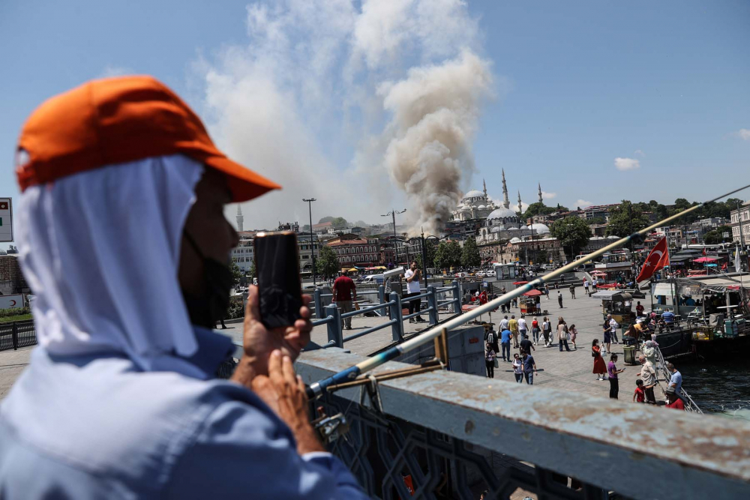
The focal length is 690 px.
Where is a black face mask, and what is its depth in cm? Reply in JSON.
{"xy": [211, 291], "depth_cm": 77.6}
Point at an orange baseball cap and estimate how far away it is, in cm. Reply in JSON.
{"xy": [121, 134], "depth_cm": 66.9}
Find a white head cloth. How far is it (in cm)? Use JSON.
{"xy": [111, 260], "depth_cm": 65.2}
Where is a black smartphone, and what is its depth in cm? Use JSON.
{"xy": [278, 278], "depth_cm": 93.9}
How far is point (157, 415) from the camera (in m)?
0.59
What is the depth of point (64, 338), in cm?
64.5
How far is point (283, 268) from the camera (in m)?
0.94
